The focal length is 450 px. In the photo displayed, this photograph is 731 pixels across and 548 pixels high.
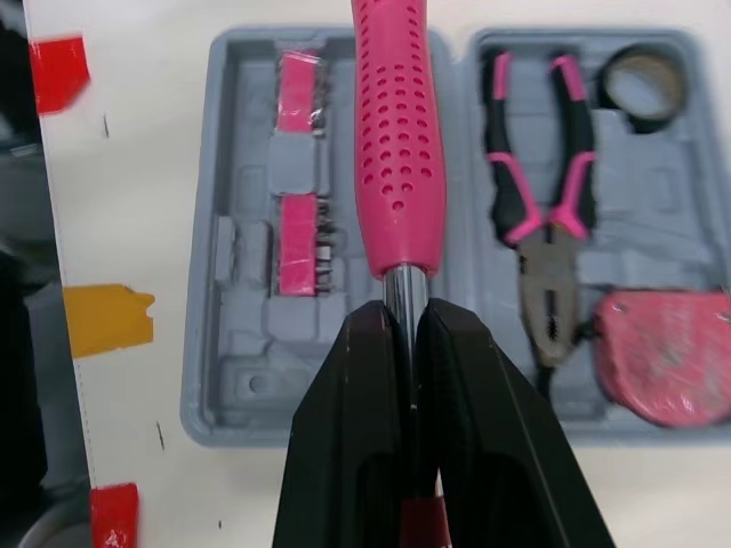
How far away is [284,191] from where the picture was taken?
0.685ft

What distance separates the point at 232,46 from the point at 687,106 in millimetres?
228

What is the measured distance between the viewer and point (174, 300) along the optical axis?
8.50 inches

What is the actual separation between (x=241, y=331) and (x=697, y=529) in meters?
0.213

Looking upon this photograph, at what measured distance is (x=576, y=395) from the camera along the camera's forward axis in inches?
7.49

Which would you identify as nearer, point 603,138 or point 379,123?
point 379,123

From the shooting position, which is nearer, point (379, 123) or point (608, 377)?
point (379, 123)

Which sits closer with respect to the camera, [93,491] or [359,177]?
[359,177]

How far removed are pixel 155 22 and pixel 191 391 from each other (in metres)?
0.200

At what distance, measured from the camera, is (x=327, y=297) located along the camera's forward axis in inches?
7.90

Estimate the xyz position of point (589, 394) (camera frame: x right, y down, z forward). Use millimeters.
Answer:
(98, 53, 190)

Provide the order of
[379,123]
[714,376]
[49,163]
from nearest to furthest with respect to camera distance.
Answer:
[379,123] < [714,376] < [49,163]

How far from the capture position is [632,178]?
210 mm

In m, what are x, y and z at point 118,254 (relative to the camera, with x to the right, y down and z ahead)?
(-0.123, -0.009, 0.223)

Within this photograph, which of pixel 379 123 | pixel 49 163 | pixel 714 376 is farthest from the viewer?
pixel 49 163

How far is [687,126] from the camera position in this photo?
214mm

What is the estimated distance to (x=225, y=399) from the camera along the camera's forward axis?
19.8 centimetres

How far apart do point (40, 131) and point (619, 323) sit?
0.998ft

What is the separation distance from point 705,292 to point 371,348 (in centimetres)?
19.0

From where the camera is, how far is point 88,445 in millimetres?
209

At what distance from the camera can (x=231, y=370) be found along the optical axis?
0.201m

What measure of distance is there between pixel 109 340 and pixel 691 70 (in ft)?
1.038

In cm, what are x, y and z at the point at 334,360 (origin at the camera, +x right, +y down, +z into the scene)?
(-0.5, 1.5, 7.4)
